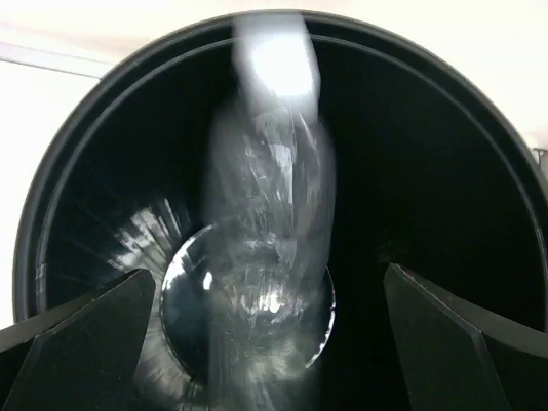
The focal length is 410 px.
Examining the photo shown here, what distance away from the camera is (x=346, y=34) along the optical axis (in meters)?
0.204

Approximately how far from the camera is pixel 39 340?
0.083 m

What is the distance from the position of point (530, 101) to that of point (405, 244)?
1.006ft

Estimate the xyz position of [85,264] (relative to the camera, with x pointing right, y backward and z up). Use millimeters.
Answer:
(-91, -197, -29)

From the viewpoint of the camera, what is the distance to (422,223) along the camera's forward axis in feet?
0.873

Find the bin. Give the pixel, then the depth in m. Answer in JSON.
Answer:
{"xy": [444, 179], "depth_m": 0.240}

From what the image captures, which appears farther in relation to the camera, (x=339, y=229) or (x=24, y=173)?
(x=24, y=173)

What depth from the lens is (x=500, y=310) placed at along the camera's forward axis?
0.676 ft

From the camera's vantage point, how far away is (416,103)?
0.730ft

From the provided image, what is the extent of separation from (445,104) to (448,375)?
160mm

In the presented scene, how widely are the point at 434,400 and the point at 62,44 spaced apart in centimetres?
50.6

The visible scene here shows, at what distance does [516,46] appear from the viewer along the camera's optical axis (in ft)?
1.268

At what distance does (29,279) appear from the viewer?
14.7 cm

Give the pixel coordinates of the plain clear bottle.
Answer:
[265,210]

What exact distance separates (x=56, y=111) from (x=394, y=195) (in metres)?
0.372

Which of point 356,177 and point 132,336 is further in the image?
point 356,177

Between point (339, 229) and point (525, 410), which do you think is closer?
point (525, 410)

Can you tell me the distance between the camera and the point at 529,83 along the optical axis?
433 mm

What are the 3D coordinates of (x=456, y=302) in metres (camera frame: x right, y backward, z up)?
(0.046, -0.100, -0.025)
